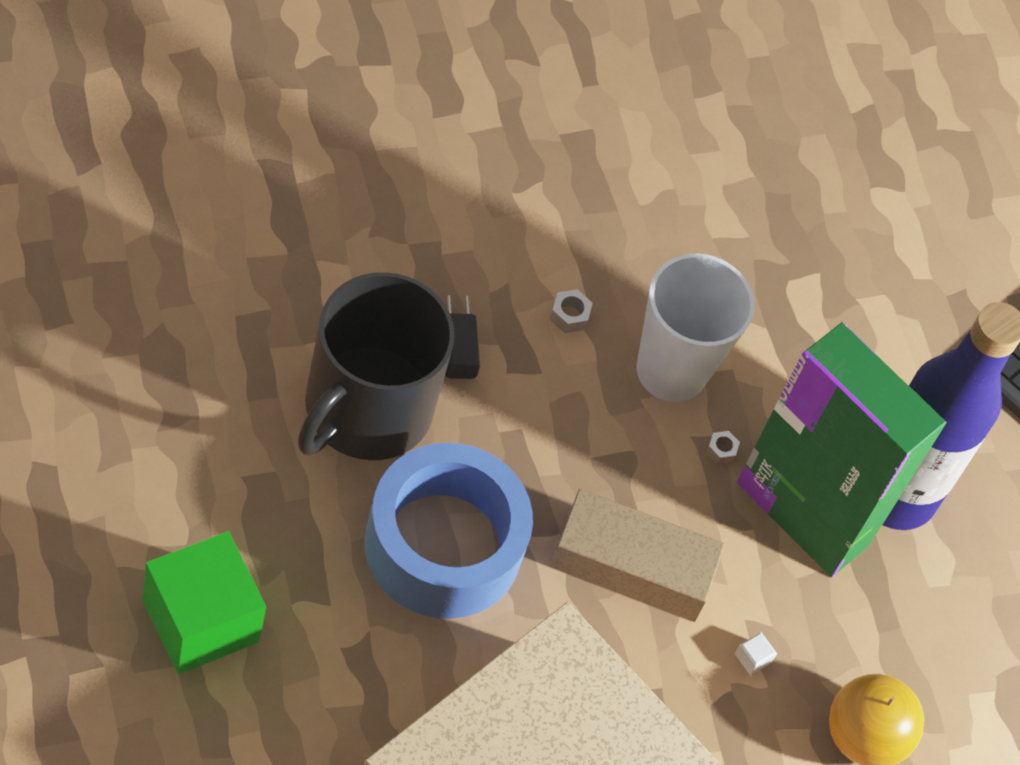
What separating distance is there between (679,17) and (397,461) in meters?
0.47

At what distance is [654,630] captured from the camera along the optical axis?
1.78 meters

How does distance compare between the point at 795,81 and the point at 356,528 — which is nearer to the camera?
the point at 356,528

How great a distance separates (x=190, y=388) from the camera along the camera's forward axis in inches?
71.31

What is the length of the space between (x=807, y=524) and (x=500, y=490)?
211 mm

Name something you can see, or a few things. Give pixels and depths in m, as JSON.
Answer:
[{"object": "box", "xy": [839, 449], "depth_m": 1.718}]

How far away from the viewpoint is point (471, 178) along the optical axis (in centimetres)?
193.1

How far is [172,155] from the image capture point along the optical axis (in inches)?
74.79

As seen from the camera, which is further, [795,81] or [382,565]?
[795,81]

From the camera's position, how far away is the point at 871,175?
1.99 metres

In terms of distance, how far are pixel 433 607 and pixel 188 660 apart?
0.16 m

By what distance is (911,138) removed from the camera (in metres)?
2.01

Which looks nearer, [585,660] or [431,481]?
[585,660]

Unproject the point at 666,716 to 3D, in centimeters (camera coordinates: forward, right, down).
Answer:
(165.9, 9.7, 20.6)

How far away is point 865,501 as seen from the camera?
1730mm

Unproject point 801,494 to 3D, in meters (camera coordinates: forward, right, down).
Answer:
(1.785, 0.193, 0.074)

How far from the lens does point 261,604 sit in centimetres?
168.0

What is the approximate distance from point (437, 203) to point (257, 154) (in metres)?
0.13
